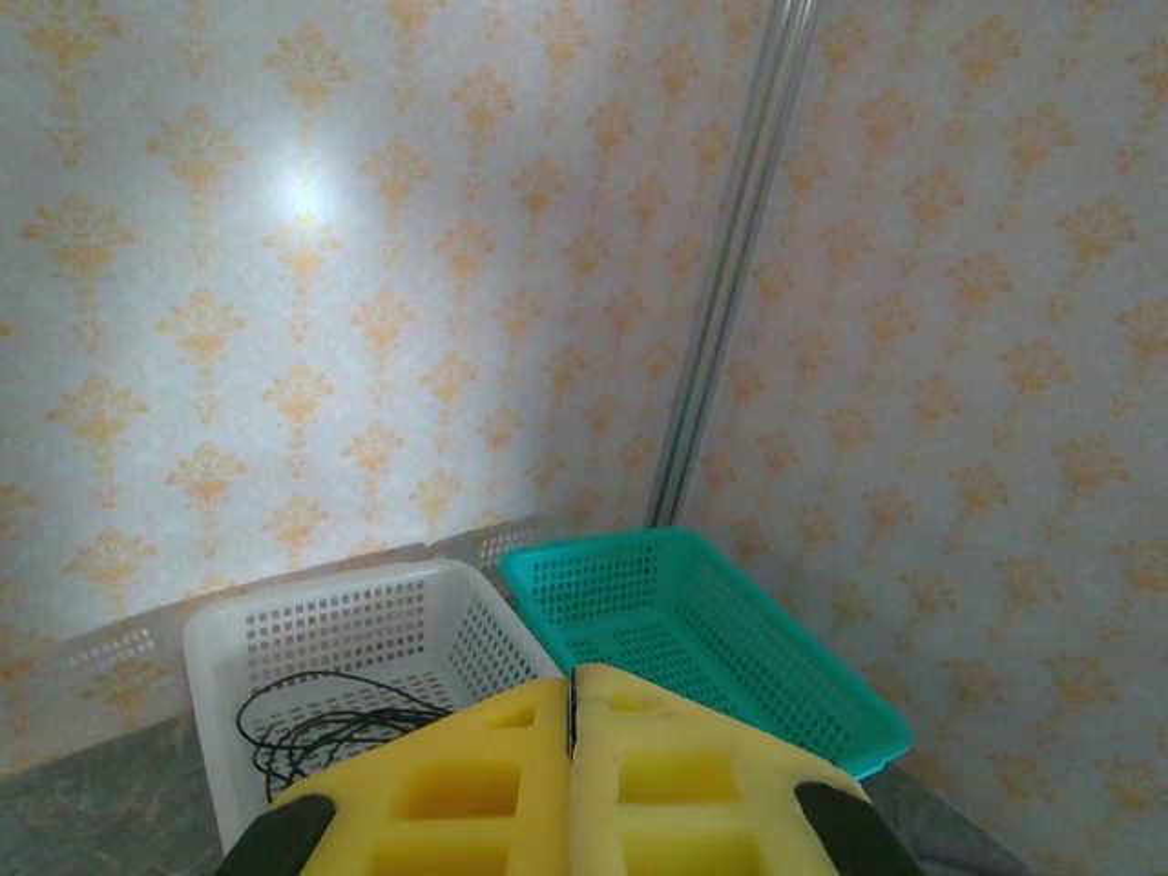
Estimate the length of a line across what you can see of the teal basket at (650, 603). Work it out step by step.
Physical span ≈ 37.4 cm
Opposite edges: (504, 557), (873, 690)
Apparent span = √((873 - 504)² + (690 - 557)²) = 392 px
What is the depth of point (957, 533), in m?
0.701
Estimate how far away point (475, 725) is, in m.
0.075
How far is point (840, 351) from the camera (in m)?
0.768
